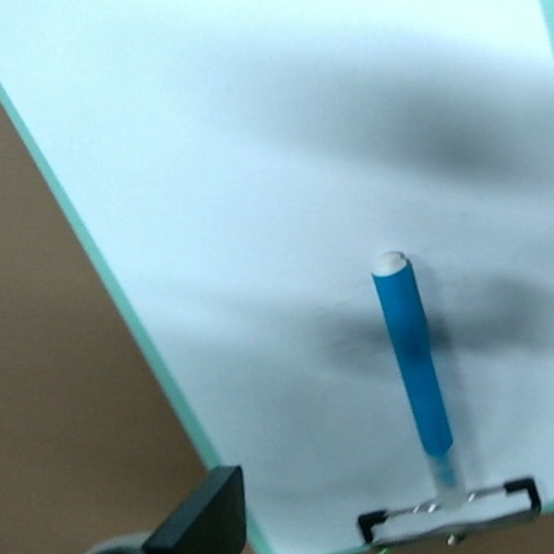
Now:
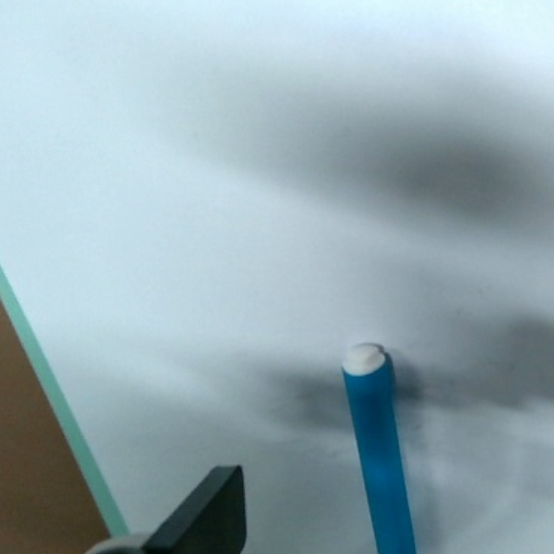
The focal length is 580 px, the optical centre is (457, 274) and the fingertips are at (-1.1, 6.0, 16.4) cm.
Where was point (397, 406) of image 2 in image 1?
[422, 304]
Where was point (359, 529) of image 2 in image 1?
[402, 425]
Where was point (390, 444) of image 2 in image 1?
[420, 339]
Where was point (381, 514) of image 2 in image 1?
[418, 400]
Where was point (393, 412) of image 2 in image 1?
[419, 309]
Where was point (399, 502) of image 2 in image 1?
[432, 389]
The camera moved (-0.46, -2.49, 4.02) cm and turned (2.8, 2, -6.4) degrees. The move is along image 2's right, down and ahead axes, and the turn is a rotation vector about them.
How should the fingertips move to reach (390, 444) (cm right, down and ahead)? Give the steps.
Same point in image 1: (420, 339)
Lens distortion: small
Without the rotation = (420, 339) rotated by (-2.8, -2, 6.4) degrees = (391, 362)
Disparity in y = 362 - 444 = -82 px
Pixels from centre = 362 - 274 = 88 px
Depth = (focal length × move down - pixels from centre × move ahead) / disparity = (580 × (-2.49) - 88 × 4.02) / (-82) = (-1444.2 - 353.76) / (-82) = -1797.96 / (-82) = 21.9 cm
Right of the camera = (x - centre x) × depth / focal length = (390 - 457) × 21.9 / 580 = -2.5 cm
Down from the camera = (y - centre y) × depth / focal length = (444 - 274) × 21.9 / 580 = 6.4 cm
Offset = (right, down, depth) - fingertips = (-2.5, 6.4, 21.9) - (-1.1, 6.0, 16.4) = (-1.4, 0.4, 5.5) cm
Between the fingers? no
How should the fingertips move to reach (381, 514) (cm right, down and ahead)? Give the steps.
Same point in image 1: (418, 400)
Lens distortion: small
Without the rotation = (418, 400) rotated by (-2.8, -2, 6.4) degrees = (381, 424)
Disparity in y = 424 - 514 = -90 px
Pixels from centre = 424 - 274 = 150 px
Depth = (focal length × move down - pixels from centre × move ahead) / disparity = (580 × (-2.49) - 150 × 4.02) / (-90) = (-1444.2 - 603) / (-90) = -2047.2 / (-90) = 22.7 cm
Right of the camera = (x - centre x) × depth / focal length = (381 - 457) × 22.7 / 580 = -3.0 cm
Down from the camera = (y - centre y) × depth / focal length = (514 - 274) × 22.7 / 580 = 9.4 cm
Offset = (right, down, depth) - fingertips = (-3.0, 9.4, 22.7) - (-1.1, 6.0, 16.4) = (-1.9, 3.4, 6.3) cm
Between the fingers? no
